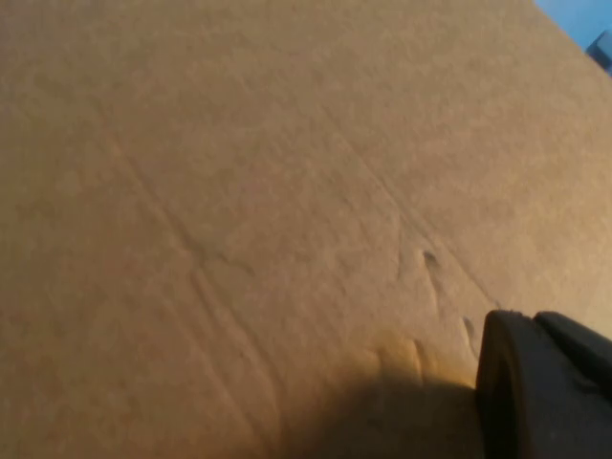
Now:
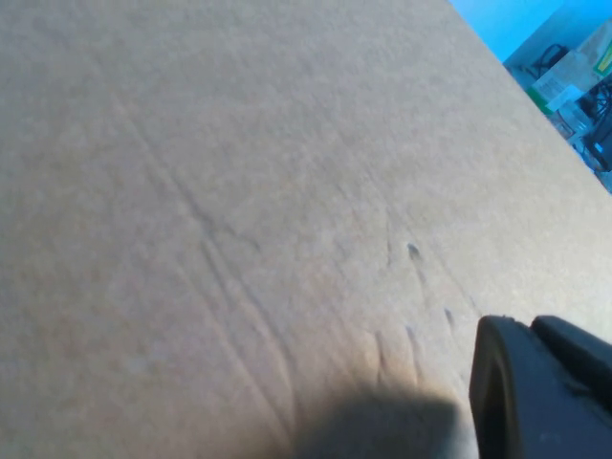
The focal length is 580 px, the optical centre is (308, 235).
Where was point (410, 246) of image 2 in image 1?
[426, 253]
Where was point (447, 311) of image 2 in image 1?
[466, 320]
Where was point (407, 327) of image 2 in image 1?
[417, 341]
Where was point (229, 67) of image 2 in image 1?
[232, 91]
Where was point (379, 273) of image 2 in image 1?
[386, 285]
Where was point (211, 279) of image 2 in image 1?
[199, 308]
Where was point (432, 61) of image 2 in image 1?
[470, 46]
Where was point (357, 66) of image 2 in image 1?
[377, 66]
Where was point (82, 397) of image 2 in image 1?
[62, 432]
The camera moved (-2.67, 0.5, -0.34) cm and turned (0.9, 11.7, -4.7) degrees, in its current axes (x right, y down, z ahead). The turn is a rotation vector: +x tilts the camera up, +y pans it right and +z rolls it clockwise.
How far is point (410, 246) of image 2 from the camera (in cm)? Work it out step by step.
In image 1: (426, 253)
Lens distortion: small
With the camera's turn undone = (426, 253) rotated by (-0.9, -11.7, 4.7) degrees = (304, 266)
Disparity in x = 304 - 410 = -106 px
Pixels from centre = 304 - 308 = -4 px
Depth = (focal length × move right - pixels from centre × move ahead) / disparity = (580 × (-2.67) - (-4) × (-0.34)) / (-106) = (-1548.6 - 1.36) / (-106) = -1549.96 / (-106) = 14.6 cm
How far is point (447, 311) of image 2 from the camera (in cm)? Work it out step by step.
In image 1: (466, 320)
Lens distortion: small
With the camera's turn undone = (466, 320) rotated by (-0.9, -11.7, 4.7) degrees = (337, 334)
Disparity in x = 337 - 447 = -110 px
Pixels from centre = 337 - 308 = 29 px
Depth = (focal length × move right - pixels from centre × move ahead) / disparity = (580 × (-2.67) - 29 × (-0.34)) / (-110) = (-1548.6 - (-9.86)) / (-110) = -1538.74 / (-110) = 14.0 cm
